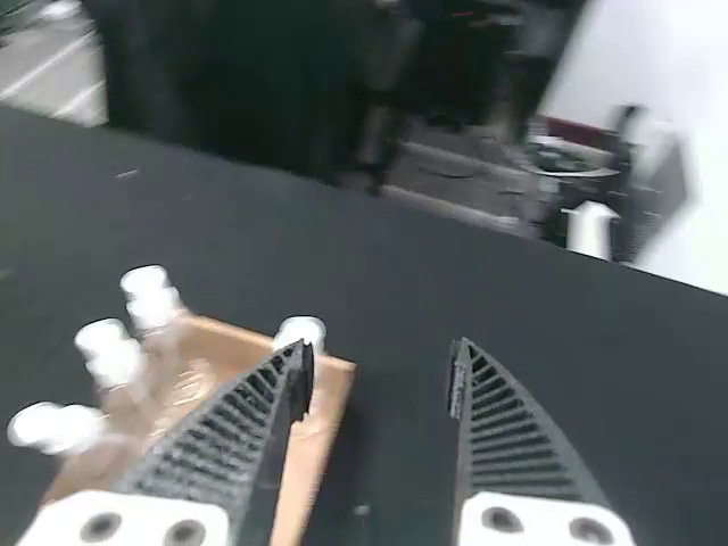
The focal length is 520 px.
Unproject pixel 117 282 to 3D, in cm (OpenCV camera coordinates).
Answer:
(-21.9, 1.5, 47.3)

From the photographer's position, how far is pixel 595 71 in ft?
4.749

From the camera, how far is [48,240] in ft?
1.636

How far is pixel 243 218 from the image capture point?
20.50 inches

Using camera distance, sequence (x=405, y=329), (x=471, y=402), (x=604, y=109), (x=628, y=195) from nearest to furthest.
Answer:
(x=471, y=402) → (x=405, y=329) → (x=628, y=195) → (x=604, y=109)

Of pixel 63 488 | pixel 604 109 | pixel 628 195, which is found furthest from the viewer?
pixel 604 109

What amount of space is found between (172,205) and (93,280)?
0.107 meters

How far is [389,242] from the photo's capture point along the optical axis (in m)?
0.507

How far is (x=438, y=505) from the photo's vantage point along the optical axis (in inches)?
14.59

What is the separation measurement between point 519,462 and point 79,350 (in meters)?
0.431

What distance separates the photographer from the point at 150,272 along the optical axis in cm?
32.2

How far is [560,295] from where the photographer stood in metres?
0.478

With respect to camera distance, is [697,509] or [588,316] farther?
[588,316]

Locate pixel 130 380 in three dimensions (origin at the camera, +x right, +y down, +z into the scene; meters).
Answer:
(-0.144, 0.073, 0.328)

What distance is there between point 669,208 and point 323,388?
876 mm

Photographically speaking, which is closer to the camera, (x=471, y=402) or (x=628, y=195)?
(x=471, y=402)

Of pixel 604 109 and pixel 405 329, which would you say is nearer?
pixel 405 329

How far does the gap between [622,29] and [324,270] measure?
126.6 centimetres

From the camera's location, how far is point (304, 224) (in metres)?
0.518

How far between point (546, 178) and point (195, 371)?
1.275 metres

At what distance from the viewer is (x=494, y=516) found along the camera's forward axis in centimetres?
7.6

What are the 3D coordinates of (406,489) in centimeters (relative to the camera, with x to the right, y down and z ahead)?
(3.6, 16.3, 37.6)

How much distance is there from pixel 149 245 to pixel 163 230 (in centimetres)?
2.1
